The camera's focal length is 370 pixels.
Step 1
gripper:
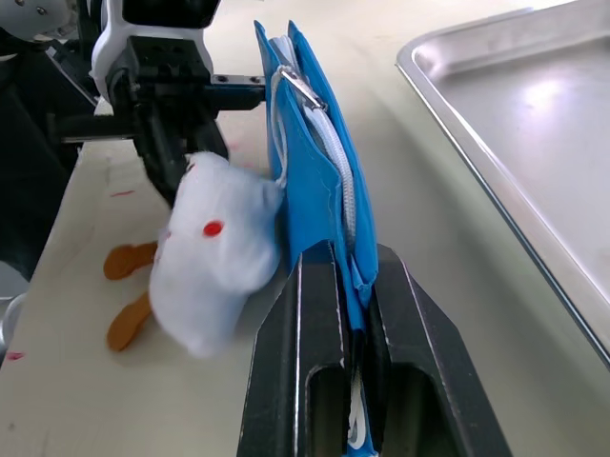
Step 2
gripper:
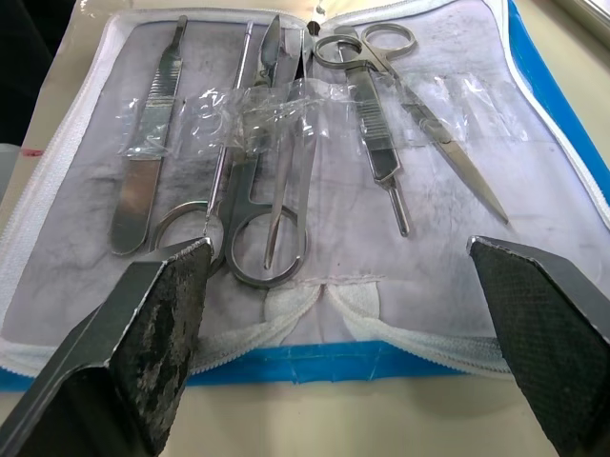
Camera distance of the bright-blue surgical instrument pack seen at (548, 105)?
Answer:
14.3 centimeters
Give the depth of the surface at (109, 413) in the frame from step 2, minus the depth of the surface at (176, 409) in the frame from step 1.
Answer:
-8.2 centimeters
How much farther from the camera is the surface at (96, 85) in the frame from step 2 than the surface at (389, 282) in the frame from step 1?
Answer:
7.5 centimeters
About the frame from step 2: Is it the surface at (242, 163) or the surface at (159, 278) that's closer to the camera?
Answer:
The surface at (159, 278)
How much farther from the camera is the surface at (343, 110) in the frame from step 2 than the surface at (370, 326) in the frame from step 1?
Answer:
6.7 centimeters
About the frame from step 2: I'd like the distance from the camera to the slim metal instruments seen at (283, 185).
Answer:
11.8 centimeters
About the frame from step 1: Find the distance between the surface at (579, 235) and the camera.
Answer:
15.9 centimeters
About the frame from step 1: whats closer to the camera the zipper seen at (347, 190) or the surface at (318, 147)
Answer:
The zipper seen at (347, 190)
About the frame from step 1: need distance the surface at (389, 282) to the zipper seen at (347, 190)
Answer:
2.3 centimeters
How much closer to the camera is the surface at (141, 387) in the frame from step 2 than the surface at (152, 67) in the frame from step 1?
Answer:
11.9 centimeters
